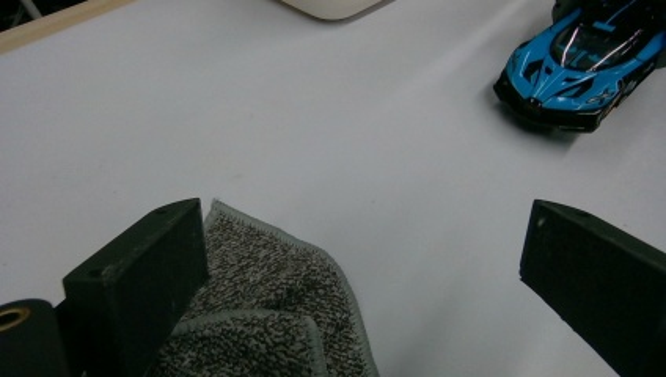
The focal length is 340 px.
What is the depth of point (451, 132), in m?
0.229
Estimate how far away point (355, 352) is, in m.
0.144
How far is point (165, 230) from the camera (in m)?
0.075
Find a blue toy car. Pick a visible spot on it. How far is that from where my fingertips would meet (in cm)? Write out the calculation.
Where the fingertips would meet: pixel (362, 211), depth ≈ 11.4 cm
Blue toy car: pixel (585, 63), depth ≈ 21.4 cm
Ahead = object depth − fingertip depth = 21.4 − 11.4 = 10.0 cm
Right of the fingertips ≈ 15.0 cm
Down from the fingertips ≈ -8.7 cm
Total distance = √(ahead² + right² + down²) = √(10.0² + 15.0² + (-8.7)²) = 20.0 cm
